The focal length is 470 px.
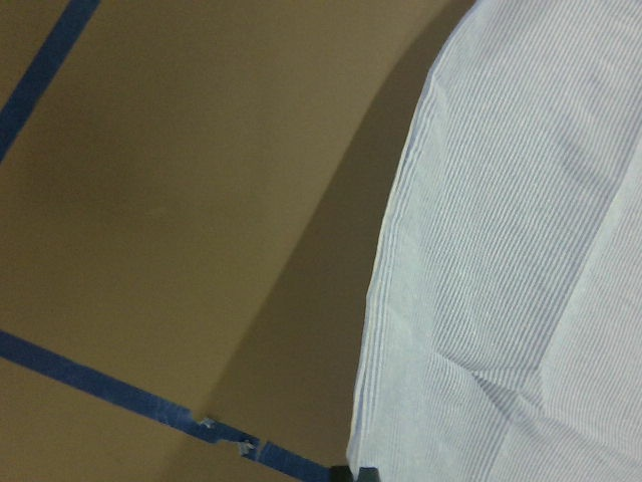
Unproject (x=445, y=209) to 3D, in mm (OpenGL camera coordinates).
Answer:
(60, 17, -226)

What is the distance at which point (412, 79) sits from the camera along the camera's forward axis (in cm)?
22.8

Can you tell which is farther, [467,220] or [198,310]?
[467,220]

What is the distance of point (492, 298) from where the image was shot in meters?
0.228

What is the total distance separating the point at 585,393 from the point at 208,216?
0.205 m

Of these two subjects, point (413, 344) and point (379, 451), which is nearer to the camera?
point (379, 451)

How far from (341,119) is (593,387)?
7.28 inches

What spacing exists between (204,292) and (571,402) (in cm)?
18.7

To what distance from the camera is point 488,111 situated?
0.230 meters

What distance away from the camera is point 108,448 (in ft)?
0.636

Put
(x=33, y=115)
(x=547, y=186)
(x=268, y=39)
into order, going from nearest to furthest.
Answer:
(x=33, y=115) < (x=268, y=39) < (x=547, y=186)

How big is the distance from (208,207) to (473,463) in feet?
0.569

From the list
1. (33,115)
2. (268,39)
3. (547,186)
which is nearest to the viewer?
(33,115)

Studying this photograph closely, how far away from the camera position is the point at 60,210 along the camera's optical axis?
19.2cm

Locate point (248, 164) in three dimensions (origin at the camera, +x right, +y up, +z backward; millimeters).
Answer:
(-33, 36, -210)

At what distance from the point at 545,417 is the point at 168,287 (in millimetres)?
188

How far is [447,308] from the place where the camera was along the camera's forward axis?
0.223 metres

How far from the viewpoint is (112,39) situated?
197mm

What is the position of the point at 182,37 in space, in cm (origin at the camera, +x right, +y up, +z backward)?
(-6.1, 9.0, -20.3)

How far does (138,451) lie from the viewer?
197mm

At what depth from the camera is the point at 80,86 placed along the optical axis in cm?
19.4

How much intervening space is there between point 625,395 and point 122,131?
0.276 m

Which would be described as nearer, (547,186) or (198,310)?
(198,310)
